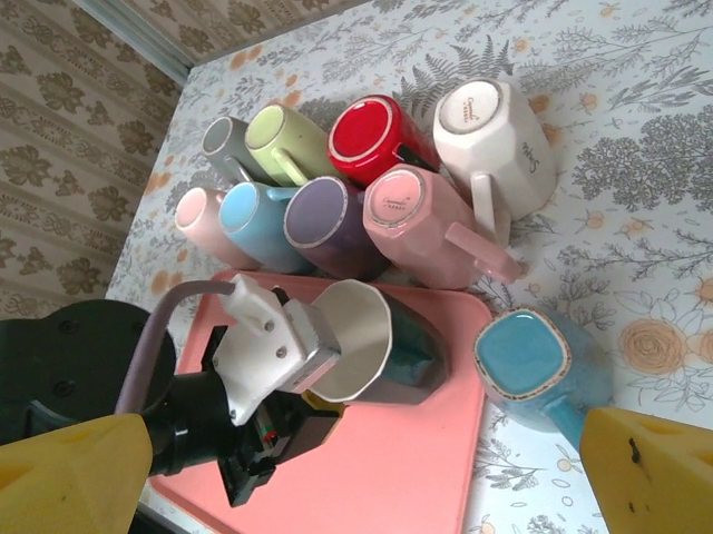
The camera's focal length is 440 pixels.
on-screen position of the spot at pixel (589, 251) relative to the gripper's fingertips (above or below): Above.
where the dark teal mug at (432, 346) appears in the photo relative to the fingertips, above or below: Above.
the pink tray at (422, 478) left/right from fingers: Right 5.1 centimetres.
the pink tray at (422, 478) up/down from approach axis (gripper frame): Down 23.0 centimetres.
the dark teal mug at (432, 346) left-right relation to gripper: Right.
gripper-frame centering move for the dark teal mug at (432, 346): Right 5.6 centimetres; down 12.2 centimetres.
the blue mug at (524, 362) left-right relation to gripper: Right.
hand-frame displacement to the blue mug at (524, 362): Right 9.2 centimetres; down 7.9 centimetres; forward 12.7 centimetres.
